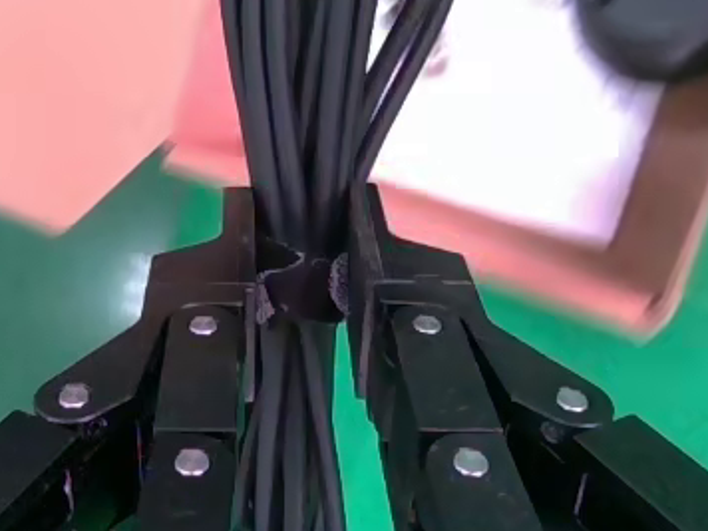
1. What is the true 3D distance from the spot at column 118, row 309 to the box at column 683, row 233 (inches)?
About 8.8 in
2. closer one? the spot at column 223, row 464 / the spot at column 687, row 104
The spot at column 223, row 464
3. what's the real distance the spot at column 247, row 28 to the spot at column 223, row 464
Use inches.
About 3.4 in
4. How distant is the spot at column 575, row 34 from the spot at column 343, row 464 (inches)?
About 6.7 in
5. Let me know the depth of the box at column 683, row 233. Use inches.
About 10.5 in
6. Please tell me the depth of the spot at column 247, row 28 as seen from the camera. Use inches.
About 6.0 in
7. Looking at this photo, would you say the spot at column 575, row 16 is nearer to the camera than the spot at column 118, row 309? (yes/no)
Yes
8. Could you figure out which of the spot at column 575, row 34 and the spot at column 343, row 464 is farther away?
The spot at column 343, row 464
